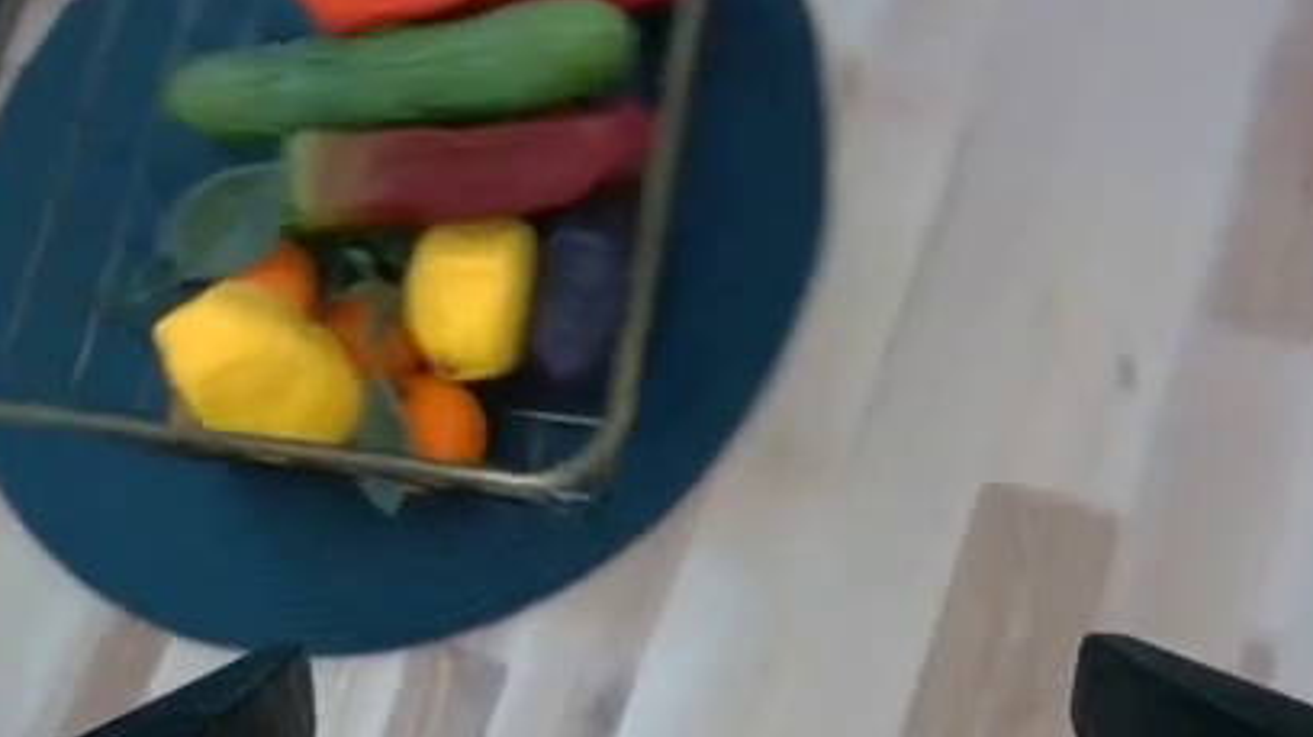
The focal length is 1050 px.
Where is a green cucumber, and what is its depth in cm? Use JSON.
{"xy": [506, 62], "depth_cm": 34.7}
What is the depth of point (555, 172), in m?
0.348
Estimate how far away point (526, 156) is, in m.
0.348
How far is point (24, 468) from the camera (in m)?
0.429
